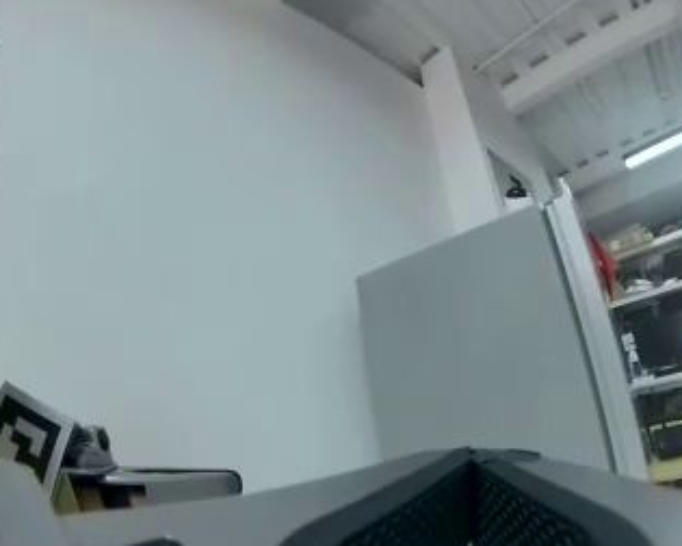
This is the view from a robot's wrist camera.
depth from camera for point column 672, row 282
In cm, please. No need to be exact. 178 centimeters
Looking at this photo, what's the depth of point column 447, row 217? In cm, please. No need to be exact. 139 centimeters
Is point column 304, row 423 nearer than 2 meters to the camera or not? yes
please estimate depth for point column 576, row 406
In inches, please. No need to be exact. 16 inches
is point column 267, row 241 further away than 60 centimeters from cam yes
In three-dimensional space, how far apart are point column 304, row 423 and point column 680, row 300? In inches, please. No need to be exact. 135 inches
